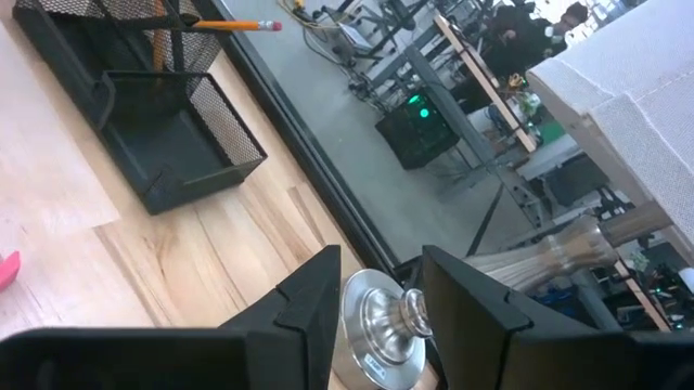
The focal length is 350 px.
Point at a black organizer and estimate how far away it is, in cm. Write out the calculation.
Position in the image: (124, 54)
Edge pixels: (87, 120), (214, 32)
Size in pixels = sqrt((214 - 87)^2 + (120 - 32)^2) = 155 px
Actual size ≈ 12.8 cm
Depth = focal length * actual size / size in pixels = 350 * 12.8 / 155 = 28.9 cm
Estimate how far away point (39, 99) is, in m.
0.27
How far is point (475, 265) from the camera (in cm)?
30.2
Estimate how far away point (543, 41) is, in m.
2.72
